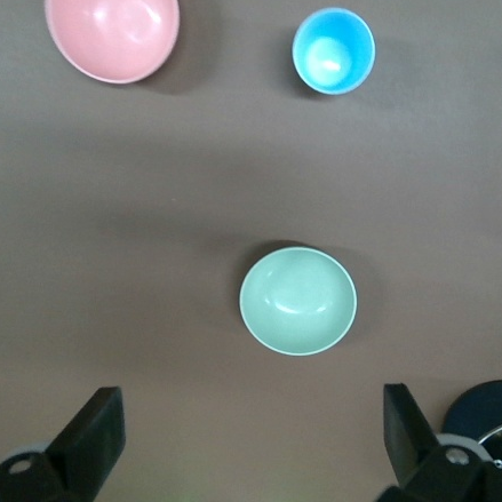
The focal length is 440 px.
Query: From the jaws, how far left or right is the green bowl at 297,293?
A) 3 centimetres to the left
B) 3 centimetres to the right
Result: B)
Query: What distance is the blue bowl at 333,49 from the robot's fingertips?
A) 65 centimetres
B) 26 centimetres
C) 41 centimetres
Result: C)
Query: The green bowl at 297,293: how far in front of the fingers, along the direction the hand points?
A) 19 centimetres
B) 39 centimetres
Result: B)
